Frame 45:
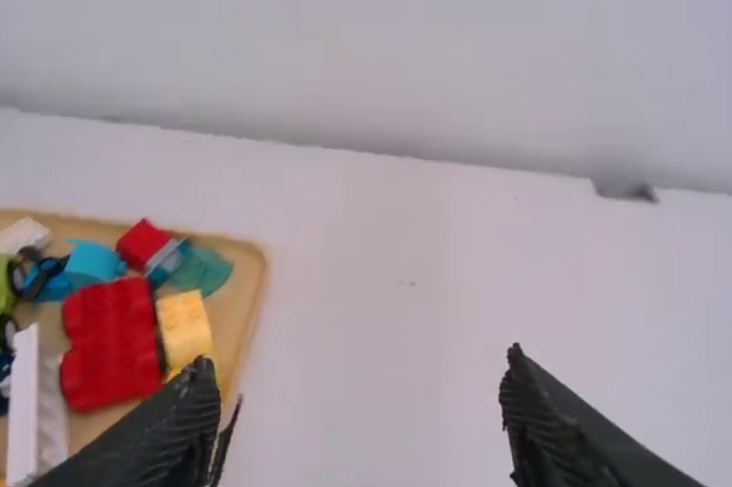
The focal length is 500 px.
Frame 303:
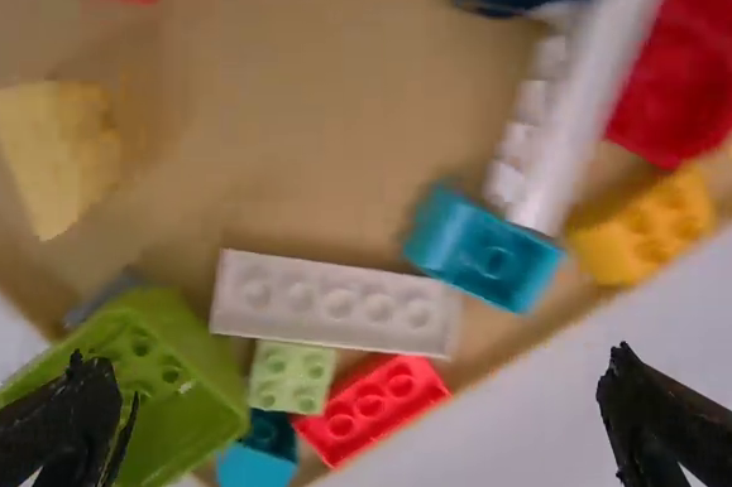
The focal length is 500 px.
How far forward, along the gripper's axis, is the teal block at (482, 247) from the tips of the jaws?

96 mm.

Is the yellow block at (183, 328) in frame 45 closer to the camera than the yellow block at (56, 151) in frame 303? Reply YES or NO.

NO.

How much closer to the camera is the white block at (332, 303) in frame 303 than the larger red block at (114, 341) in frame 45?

132 mm.

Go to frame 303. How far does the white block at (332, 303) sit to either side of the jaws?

Left 9 mm.

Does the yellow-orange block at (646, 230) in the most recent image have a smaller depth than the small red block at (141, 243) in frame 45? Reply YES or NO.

YES.

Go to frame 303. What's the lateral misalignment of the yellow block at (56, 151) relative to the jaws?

Left 91 mm.

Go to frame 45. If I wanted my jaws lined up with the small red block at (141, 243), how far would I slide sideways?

Left 168 mm.

